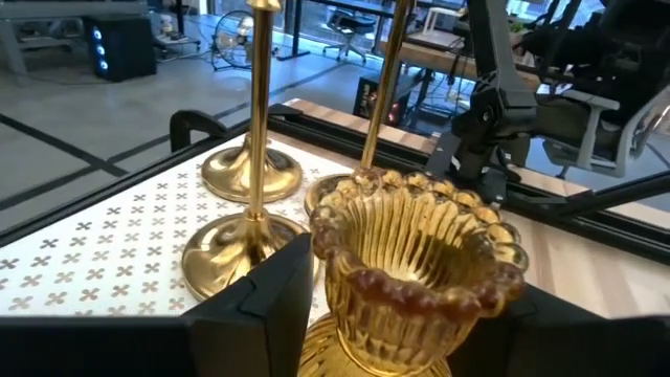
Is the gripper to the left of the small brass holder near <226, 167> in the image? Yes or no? no
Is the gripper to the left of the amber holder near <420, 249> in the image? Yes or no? yes
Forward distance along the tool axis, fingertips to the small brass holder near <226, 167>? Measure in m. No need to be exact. The small brass holder near <226, 167>: 0.13 m.
